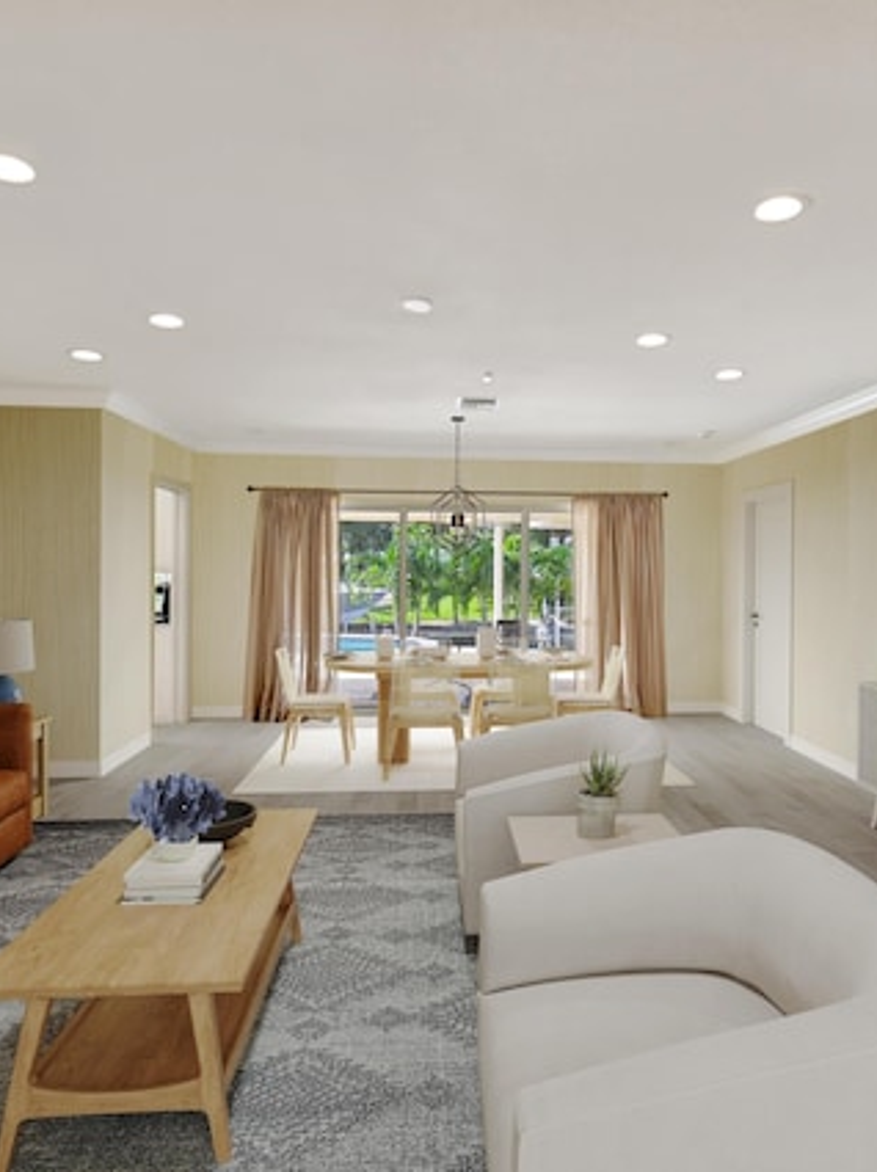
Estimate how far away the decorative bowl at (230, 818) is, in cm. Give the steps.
Opposite edges: (200, 840), (255, 806)
Actual size ≈ 21.3 cm
Size in the image = √((255 - 200)² + (840 - 806)²) = 65 px
Focal length ≈ 850 px
Depth = focal length × actual size / size in the image = 850 × 21.3 / 65 = 278.5 cm
